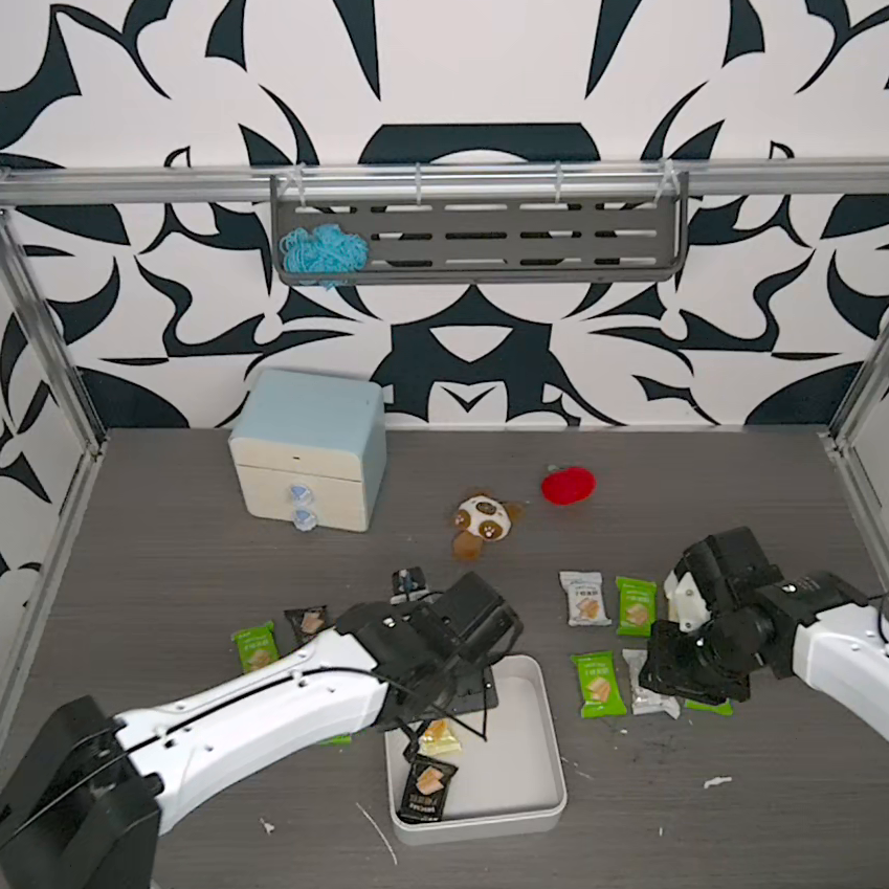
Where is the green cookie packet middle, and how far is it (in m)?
(596, 671), 0.955 m
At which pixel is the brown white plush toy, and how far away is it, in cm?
(482, 517), 108.2 cm
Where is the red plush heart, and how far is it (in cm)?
(572, 486), 114.0 cm
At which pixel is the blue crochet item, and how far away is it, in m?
(328, 252), 0.925 m
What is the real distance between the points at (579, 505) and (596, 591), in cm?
15.5
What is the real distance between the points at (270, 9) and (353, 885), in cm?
90.6
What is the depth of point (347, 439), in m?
0.999
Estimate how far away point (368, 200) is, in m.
0.958
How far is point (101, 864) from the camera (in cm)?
41.8
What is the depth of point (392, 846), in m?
0.845
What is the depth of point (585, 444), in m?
1.249
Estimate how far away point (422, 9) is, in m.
0.814
